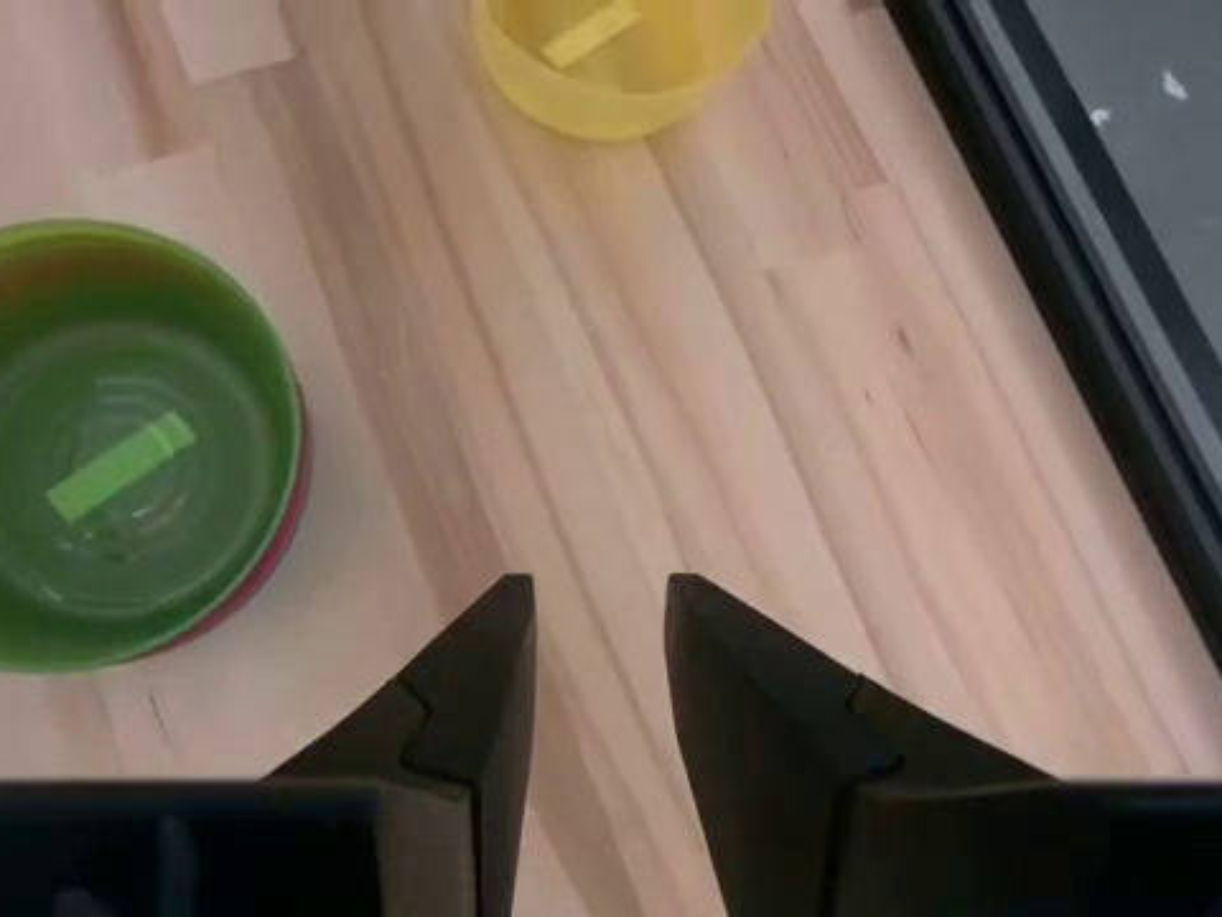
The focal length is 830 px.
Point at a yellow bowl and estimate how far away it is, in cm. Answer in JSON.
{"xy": [604, 64], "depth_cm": 34.6}
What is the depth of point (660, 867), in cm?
28.5
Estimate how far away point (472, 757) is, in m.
0.061
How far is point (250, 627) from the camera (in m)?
0.281
